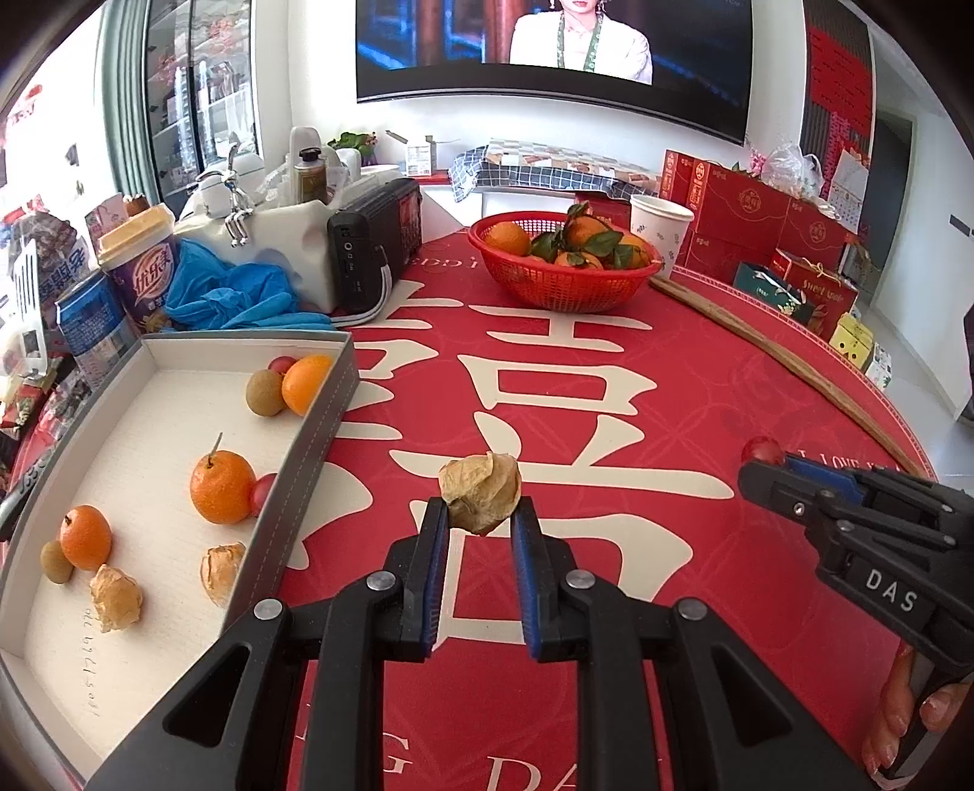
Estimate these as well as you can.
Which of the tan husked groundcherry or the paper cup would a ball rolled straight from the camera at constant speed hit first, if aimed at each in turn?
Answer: the tan husked groundcherry
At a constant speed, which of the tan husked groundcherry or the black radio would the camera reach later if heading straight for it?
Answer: the black radio
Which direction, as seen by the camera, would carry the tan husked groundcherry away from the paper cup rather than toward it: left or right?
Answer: left
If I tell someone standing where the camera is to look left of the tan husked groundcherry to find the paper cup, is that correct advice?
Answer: no
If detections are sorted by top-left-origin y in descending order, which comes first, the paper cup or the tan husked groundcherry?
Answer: the tan husked groundcherry
